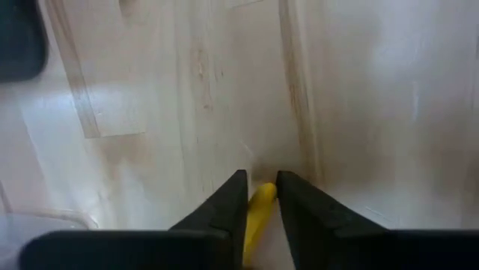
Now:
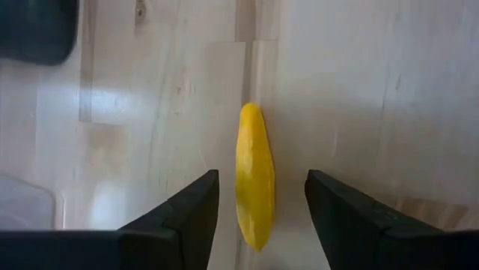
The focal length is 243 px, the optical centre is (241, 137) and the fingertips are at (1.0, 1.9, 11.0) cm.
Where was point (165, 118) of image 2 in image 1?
[192, 114]
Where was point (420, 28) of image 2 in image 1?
out of view
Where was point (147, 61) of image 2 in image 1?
[150, 48]
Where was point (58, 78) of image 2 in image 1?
[42, 93]
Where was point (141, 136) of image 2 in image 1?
[168, 140]
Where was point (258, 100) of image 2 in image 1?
[308, 72]
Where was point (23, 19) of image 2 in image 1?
out of view
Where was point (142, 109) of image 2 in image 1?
[160, 108]
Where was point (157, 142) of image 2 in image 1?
[189, 143]
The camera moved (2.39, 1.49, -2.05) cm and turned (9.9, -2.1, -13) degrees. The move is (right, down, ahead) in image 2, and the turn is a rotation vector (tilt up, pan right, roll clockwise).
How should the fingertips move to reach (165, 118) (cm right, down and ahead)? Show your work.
Same point in image 1: (192, 114)
Lens distortion: small
With the camera's turn undone = (192, 114) rotated by (-9.9, 2.1, 13) degrees = (203, 146)
Parallax in x = 203 - 165 = 38 px
Pixels from centre = 203 - 241 = -38 px
Depth = (focal length * move right - pixels from centre * move ahead) / parallax = (243 * 2.39 - (-38) * (-2.05)) / 38 = (580.77 - 77.9) / 38 = 502.87 / 38 = 13.2 cm
Right of the camera = (x - centre x) * depth / focal length = (165 - 241) * 13.2 / 243 = -4.1 cm
Down from the camera = (y - centre y) * depth / focal length = (118 - 137) * 13.2 / 243 = -1.0 cm
From the fingertips = (right, down, depth) - fingertips = (-4.1, -1.0, 13.2) - (1.0, 1.9, 11.0) = (-5.1, -2.9, 2.2) cm
Would closing now pinch that exact spot? no
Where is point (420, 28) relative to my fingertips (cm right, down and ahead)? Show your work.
Same point in image 1: out of view, so can't triangulate
Depth: about 9.0 cm
Right of the camera = (x - centre x) * depth / focal length = (420 - 241) * 9.0 / 243 = 6.6 cm
Down from the camera = (y - centre y) * depth / focal length = (28 - 137) * 9.0 / 243 = -4.0 cm
From the fingertips = (right, down, depth) - fingertips = (6.6, -4.0, 9.0) - (1.0, 1.9, 11.0) = (5.6, -5.9, -2.0) cm
Would closing now pinch that exact spot? no
